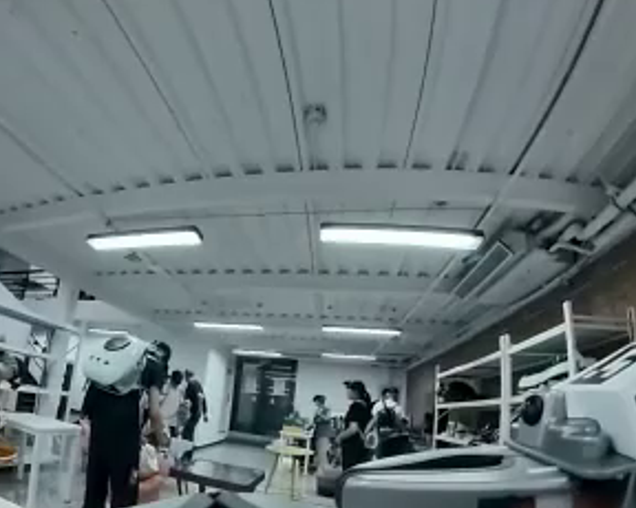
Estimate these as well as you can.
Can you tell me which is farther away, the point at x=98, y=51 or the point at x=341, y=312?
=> point at x=341, y=312
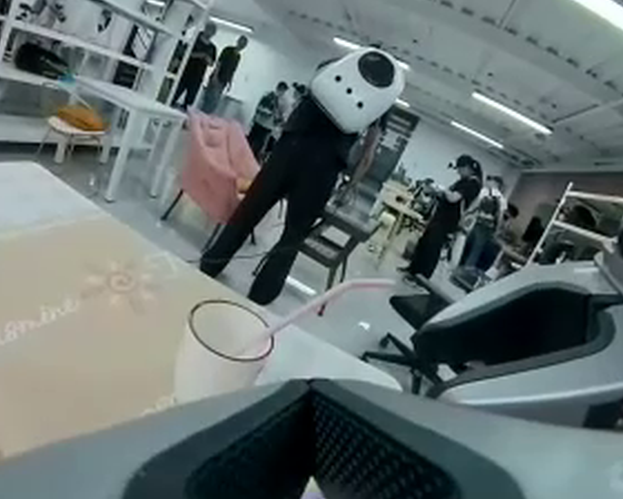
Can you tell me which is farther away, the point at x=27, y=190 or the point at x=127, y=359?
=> point at x=27, y=190
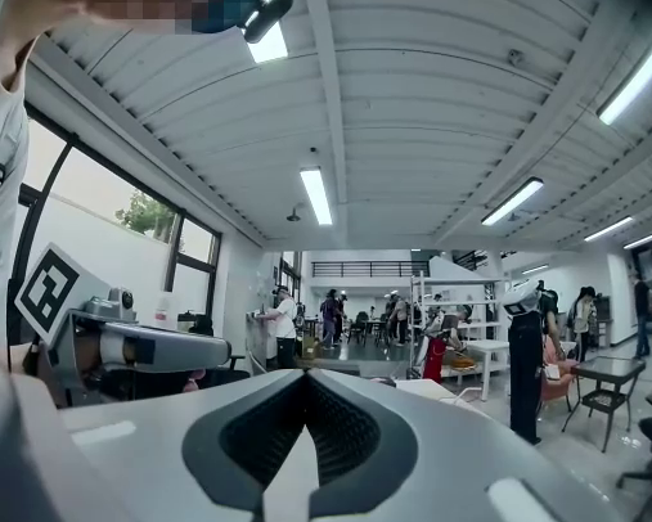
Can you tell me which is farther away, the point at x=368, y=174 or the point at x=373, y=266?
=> point at x=373, y=266
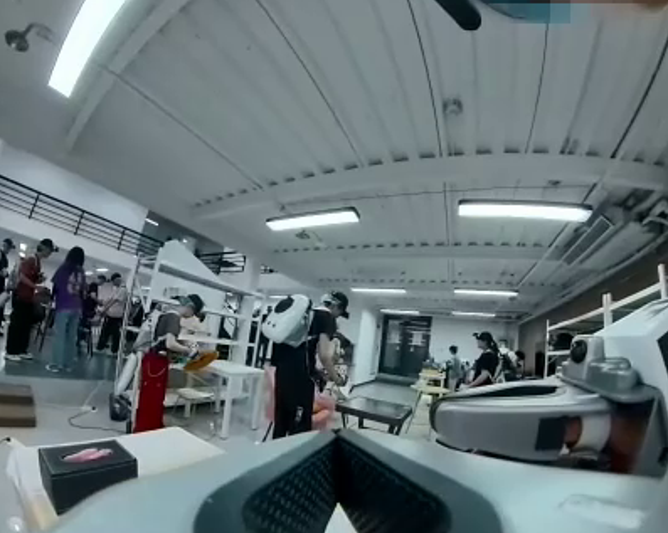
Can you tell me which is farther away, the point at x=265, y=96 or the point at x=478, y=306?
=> point at x=478, y=306
